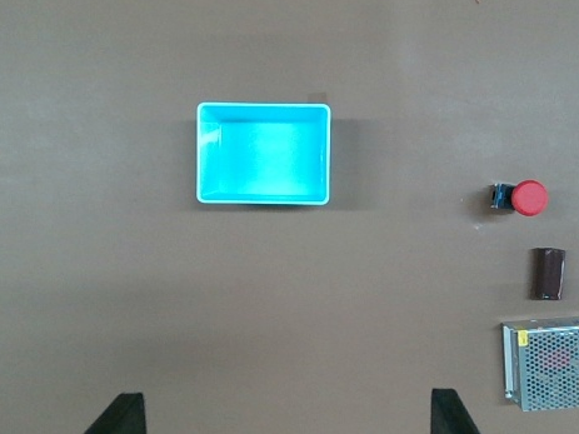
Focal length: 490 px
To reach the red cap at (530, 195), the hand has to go right.
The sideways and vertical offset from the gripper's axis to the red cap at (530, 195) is 23.1cm right and 5.6cm up.
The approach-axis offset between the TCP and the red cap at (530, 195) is 35.4cm.
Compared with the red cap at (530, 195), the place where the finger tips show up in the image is lower.
